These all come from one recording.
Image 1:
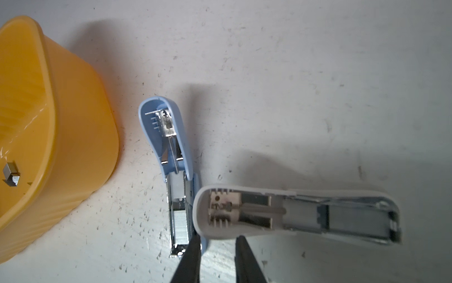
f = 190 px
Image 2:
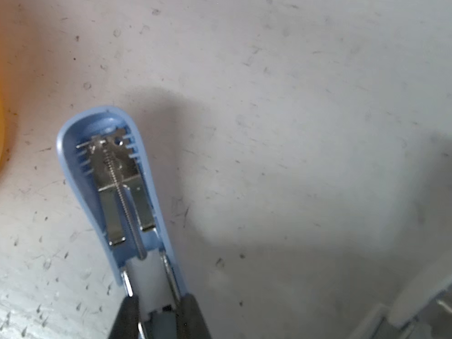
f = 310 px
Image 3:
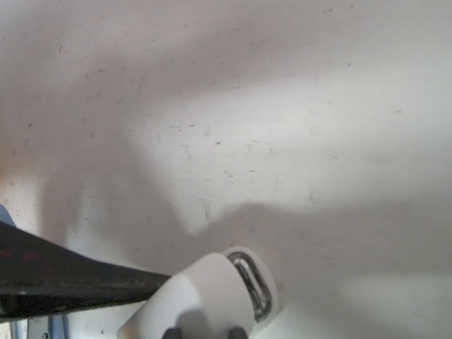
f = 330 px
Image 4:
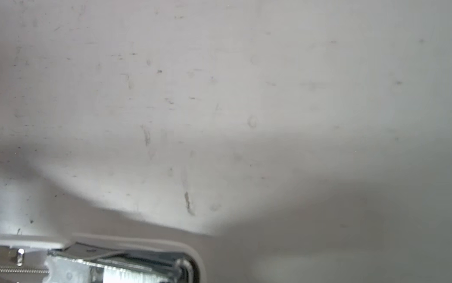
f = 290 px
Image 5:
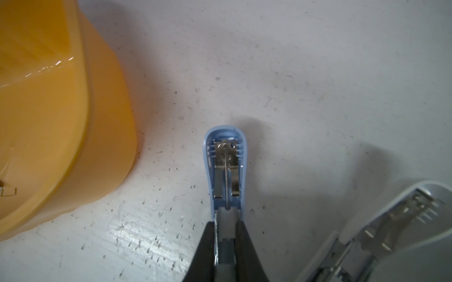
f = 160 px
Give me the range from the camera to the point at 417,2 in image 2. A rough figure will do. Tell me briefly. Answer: Somewhere near 0.16 meters.
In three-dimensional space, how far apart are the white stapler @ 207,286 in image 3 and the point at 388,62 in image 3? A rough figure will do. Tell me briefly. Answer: Around 0.09 meters, point to point.
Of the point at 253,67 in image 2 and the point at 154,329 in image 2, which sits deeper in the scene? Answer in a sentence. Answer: The point at 253,67 in image 2 is the farther one.
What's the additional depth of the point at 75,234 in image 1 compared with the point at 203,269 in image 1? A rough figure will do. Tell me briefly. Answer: Around 0.04 meters, I think.
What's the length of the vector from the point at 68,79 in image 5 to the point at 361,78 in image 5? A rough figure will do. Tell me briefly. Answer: Roughly 0.27 meters.
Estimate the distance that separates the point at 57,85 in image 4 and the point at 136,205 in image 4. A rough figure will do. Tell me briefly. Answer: Just about 0.07 meters.
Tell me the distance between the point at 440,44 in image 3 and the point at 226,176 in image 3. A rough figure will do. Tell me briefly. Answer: Estimated: 0.08 meters.
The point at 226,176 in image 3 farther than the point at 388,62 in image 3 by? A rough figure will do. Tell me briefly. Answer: Something like 0.02 meters.
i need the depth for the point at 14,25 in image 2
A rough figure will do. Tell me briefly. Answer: About 0.13 meters from the camera.
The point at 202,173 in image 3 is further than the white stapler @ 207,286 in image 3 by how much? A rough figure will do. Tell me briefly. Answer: Close to 0.04 meters.
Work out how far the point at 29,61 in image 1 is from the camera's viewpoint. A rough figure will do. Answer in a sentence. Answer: Its depth is about 0.18 meters.
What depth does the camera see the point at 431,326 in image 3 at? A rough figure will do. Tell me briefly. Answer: Estimated at 0.10 meters.
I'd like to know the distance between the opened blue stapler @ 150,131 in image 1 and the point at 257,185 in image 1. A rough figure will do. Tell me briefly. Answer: Estimated: 0.08 meters.
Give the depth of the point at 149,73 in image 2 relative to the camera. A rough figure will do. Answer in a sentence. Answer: I'd estimate 0.14 meters.
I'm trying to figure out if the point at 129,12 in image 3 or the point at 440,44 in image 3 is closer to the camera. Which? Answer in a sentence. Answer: The point at 440,44 in image 3 is nearer.
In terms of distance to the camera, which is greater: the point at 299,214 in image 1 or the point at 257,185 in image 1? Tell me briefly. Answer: Probably the point at 257,185 in image 1.
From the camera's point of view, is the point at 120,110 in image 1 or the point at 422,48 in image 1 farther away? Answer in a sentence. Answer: The farther one is the point at 120,110 in image 1.
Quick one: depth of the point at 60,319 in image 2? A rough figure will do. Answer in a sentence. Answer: The camera is 0.12 meters from the point at 60,319 in image 2.
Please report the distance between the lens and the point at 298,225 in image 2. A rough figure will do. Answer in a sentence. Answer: The point at 298,225 in image 2 sits about 0.14 meters away.
